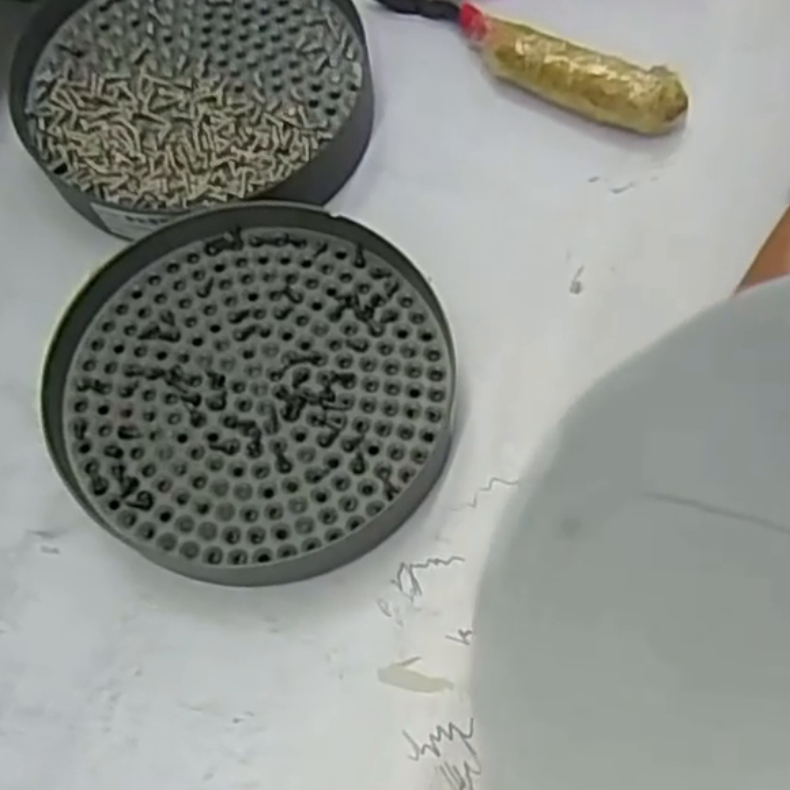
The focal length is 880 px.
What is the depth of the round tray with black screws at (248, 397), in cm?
25.8
